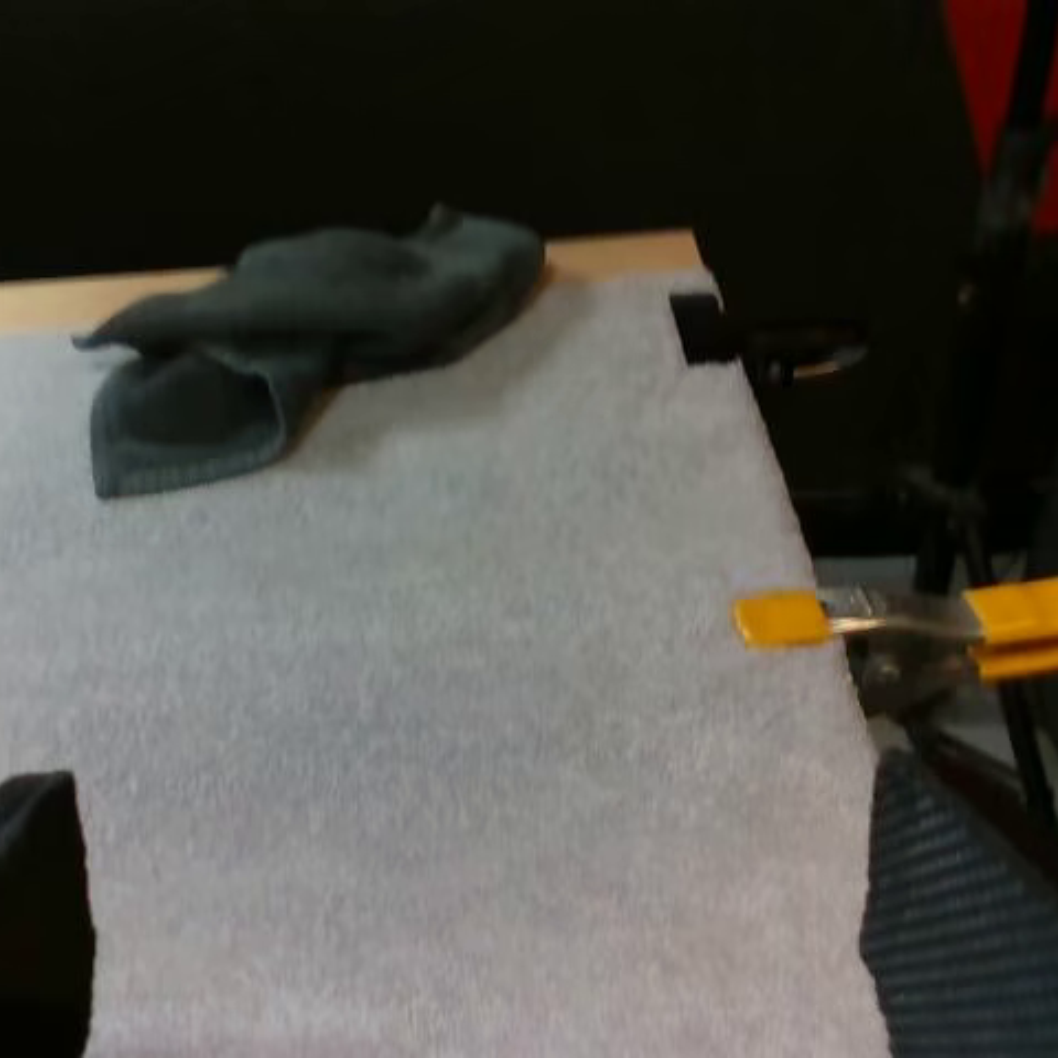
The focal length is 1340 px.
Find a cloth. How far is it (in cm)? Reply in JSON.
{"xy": [320, 309], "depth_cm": 67.9}
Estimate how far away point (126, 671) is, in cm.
57.3
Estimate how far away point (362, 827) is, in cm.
49.7
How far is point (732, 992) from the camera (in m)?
0.435
